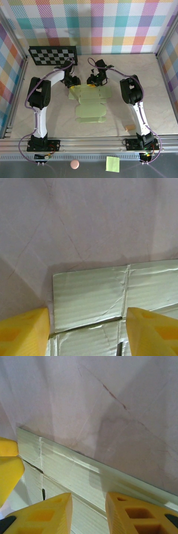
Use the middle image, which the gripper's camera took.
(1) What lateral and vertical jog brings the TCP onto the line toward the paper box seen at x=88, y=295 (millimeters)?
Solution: 1 mm to the right and 6 mm up to line up with the paper box seen at x=88, y=295.
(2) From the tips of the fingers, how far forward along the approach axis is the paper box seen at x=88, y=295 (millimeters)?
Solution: Something like 11 mm.
